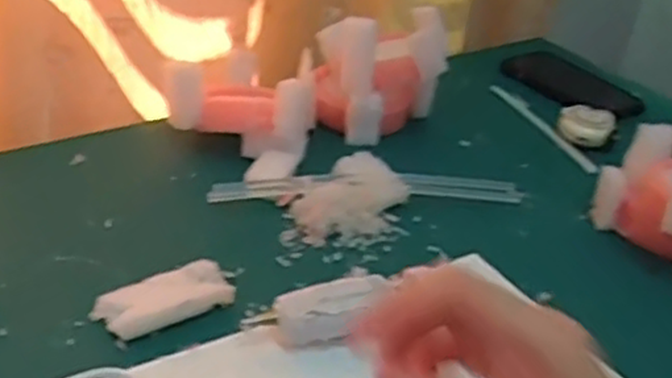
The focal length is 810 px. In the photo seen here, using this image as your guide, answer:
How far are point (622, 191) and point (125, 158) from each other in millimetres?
417

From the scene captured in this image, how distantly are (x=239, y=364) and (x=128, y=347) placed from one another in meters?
0.077

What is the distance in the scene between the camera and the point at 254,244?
60.9cm

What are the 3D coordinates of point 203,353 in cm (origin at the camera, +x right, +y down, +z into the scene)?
(-8.2, 10.2, 49.6)

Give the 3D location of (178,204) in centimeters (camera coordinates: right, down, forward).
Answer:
(-12.5, 1.3, 63.2)

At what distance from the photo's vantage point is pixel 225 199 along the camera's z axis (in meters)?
0.630

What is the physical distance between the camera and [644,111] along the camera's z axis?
0.861m

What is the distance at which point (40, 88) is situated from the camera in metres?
0.744

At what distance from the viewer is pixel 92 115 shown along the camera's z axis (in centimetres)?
75.8

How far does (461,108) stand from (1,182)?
0.460 m

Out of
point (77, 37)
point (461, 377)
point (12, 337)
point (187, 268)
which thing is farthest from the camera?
point (77, 37)

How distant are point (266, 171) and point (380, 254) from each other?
5.07 inches

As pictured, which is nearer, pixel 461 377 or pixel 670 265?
pixel 461 377

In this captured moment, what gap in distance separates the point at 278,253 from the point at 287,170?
101 millimetres

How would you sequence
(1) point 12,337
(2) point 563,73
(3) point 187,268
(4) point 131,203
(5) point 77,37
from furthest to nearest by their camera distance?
(2) point 563,73 → (5) point 77,37 → (4) point 131,203 → (3) point 187,268 → (1) point 12,337

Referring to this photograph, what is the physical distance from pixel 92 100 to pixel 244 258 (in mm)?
265

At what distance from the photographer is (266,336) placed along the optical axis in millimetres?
516

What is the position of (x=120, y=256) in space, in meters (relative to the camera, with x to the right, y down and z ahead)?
(-0.156, 0.049, 0.577)

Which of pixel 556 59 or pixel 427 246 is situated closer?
pixel 427 246

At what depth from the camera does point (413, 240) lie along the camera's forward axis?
0.640m

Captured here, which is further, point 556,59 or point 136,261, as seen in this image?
point 556,59

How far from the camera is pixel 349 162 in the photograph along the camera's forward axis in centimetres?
67.7

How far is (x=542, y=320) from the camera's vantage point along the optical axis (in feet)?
0.893
